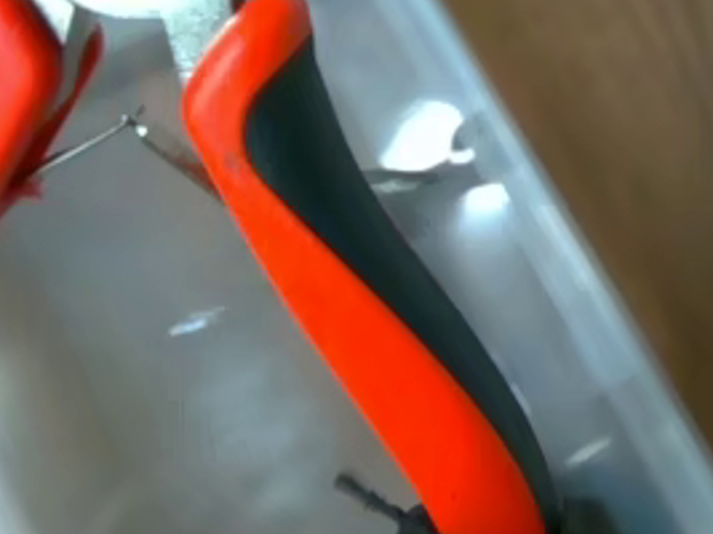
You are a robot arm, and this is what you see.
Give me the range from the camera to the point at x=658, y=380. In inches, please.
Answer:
About 12 inches.
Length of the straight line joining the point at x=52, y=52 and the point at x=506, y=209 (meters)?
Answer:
Looks like 0.26 meters.
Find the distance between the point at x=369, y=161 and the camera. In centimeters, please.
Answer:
It's roughly 32 centimeters from the lens.
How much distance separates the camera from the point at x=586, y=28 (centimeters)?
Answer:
It's about 33 centimeters away.
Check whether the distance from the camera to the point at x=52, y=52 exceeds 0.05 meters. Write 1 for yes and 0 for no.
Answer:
1
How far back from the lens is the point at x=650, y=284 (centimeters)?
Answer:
Depth: 32 centimeters.
